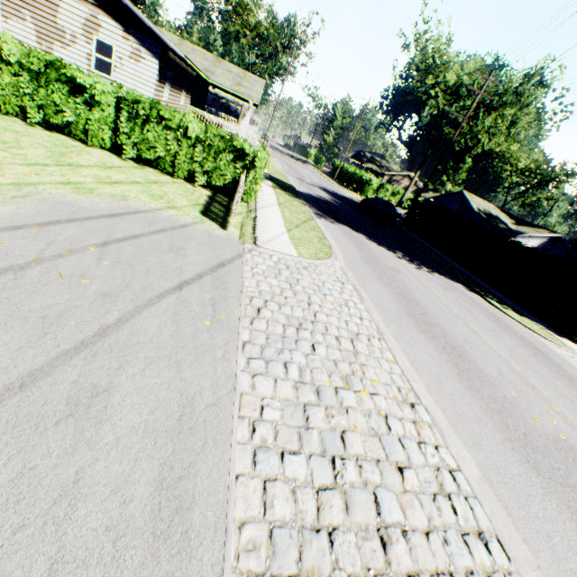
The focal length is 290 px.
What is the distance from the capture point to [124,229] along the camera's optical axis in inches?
245

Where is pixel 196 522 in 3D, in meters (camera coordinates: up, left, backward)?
(-1.96, 0.77, -2.42)

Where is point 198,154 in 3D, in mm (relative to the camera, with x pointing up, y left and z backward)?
(5119, 3430, -11031)

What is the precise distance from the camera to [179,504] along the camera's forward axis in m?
2.48

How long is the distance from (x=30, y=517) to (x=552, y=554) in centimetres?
543

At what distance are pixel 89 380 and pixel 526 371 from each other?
10.4 meters

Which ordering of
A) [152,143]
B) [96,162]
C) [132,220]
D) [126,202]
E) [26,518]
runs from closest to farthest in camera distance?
[26,518] < [132,220] < [126,202] < [96,162] < [152,143]

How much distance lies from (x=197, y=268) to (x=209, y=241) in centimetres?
163

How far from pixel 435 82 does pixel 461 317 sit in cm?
5142

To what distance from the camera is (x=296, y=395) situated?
13.2 feet

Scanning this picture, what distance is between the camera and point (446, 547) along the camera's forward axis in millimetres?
2988

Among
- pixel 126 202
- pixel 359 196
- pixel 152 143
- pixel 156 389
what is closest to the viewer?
pixel 156 389

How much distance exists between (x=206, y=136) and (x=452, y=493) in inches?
465

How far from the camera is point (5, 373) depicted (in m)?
2.83

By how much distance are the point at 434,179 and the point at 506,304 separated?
7661 centimetres

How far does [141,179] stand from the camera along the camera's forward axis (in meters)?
9.55

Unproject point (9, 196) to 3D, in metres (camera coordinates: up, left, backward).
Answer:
(1.79, 5.40, -5.58)

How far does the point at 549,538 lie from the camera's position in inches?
143

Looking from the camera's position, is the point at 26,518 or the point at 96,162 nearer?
the point at 26,518

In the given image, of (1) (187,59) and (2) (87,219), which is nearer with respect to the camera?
(2) (87,219)

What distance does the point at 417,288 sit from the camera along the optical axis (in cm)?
1126

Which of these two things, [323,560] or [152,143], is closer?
[323,560]

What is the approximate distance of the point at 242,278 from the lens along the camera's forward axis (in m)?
6.40
